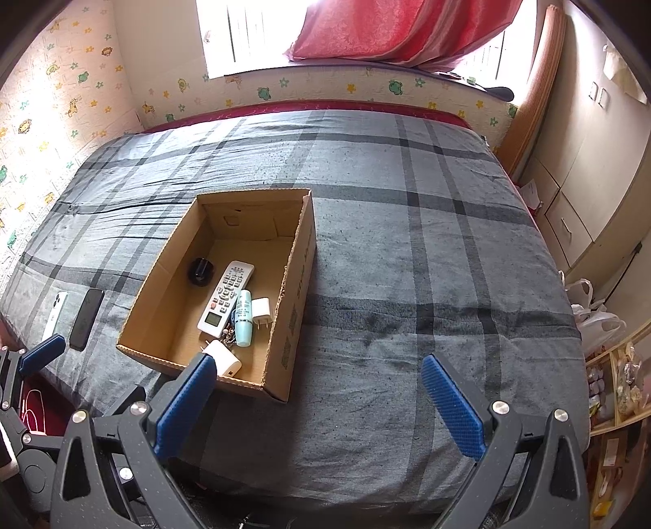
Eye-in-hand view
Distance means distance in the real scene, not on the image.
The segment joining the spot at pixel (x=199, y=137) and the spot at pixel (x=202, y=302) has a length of 783 millimetres.
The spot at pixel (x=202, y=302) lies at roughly 401 millimetres from the camera.
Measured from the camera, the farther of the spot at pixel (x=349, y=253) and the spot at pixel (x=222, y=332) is the spot at pixel (x=349, y=253).
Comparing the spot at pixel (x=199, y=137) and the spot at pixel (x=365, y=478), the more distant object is the spot at pixel (x=199, y=137).
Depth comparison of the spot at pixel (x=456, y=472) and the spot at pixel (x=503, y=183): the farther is the spot at pixel (x=503, y=183).
